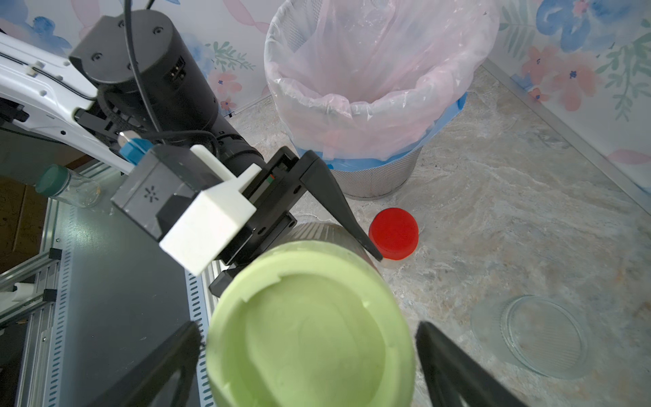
Right now, the red-lidded jar at column 393, row 238 is 26.6cm from the gripper tips.
Projected onto the approach axis, the distance from the fingertips to the lidless jar at column 542, row 334 comes to 11.0cm.
To point right at the lidless jar at column 542, row 334, I need to shift 26.2cm right and 15.2cm down.
